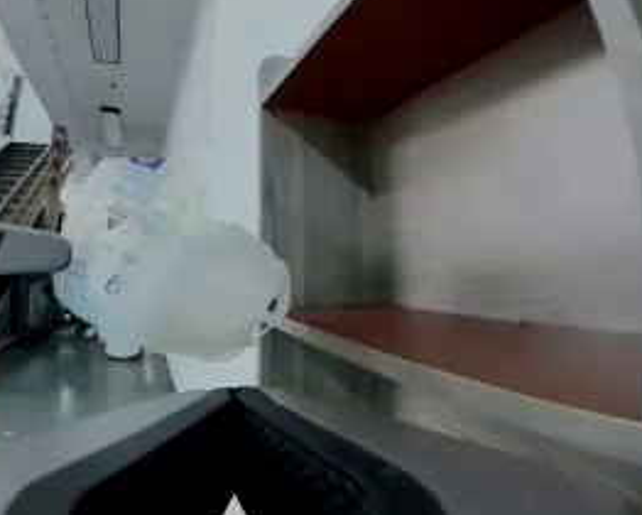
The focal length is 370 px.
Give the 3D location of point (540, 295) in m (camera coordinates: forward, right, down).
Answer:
(0.246, 0.150, 0.028)

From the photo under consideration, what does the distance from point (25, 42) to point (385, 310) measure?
3.087 metres

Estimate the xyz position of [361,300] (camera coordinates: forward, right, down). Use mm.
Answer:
(396, 43, 45)

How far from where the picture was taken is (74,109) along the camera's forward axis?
10.630 feet

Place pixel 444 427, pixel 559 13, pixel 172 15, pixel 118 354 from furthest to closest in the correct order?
pixel 118 354, pixel 172 15, pixel 444 427, pixel 559 13

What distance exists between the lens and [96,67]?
2.590 meters

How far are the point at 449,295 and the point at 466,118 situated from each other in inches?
5.82

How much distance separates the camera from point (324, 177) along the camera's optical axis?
38.0 centimetres

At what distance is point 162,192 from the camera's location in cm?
23.5

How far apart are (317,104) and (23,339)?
3486mm

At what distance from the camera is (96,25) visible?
165.1 cm

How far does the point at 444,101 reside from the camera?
1.027 ft

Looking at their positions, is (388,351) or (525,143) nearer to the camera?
(388,351)

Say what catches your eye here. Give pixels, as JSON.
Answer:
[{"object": "pack", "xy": [175, 275]}]

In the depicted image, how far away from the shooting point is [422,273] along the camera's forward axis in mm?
348

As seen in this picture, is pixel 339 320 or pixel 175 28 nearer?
pixel 339 320

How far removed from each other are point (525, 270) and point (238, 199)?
0.780 metres

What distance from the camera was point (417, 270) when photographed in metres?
0.354
